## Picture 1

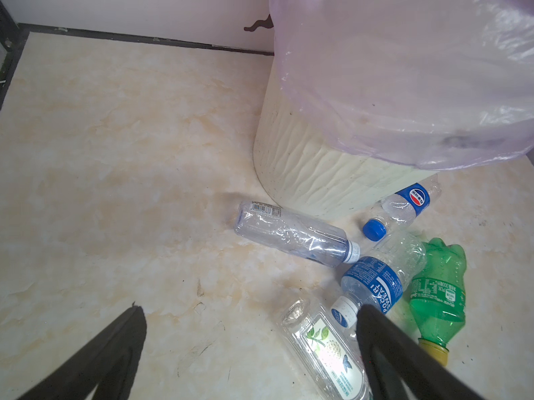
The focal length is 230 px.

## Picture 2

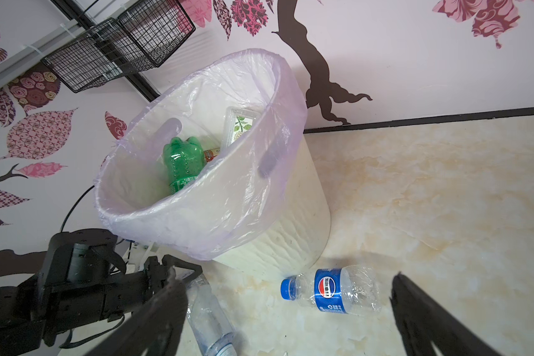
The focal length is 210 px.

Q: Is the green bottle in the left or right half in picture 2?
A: left
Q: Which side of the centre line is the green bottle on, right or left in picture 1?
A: right
